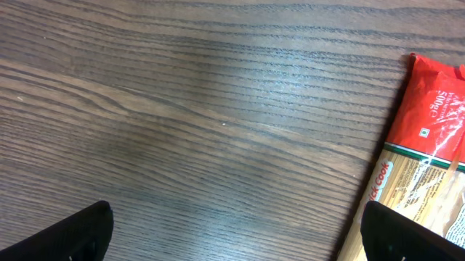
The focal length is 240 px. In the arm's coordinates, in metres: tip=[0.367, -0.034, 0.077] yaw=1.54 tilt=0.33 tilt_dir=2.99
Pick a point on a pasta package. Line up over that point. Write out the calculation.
Pasta package: pixel (417, 180)
Spot straight below the gripper: (228, 160)
Offset right in the picture ≈ 0.134 m
Offset up in the picture ≈ -0.010 m
Picture right, in the arm's axes = (cos(yaw), sin(yaw)) = (cos(1.54), sin(1.54)) = (0.031, 1.000)
Picture up, in the arm's axes = (-sin(yaw), cos(yaw)) = (-1.000, 0.031)
Move = offset right × picture right + offset up × picture up = 0.134 × (0.031, 1.000) + (-0.010) × (-1.000, 0.031) = (0.014, 0.134) m
Goal = tip + move = (0.367, -0.034) + (0.014, 0.134) = (0.381, 0.100) m
Length of the move = √(0.014² + 0.134²) = 0.135 m
Lined up already (within 0.02 m)? 0.135 ≥ 0.02, so no
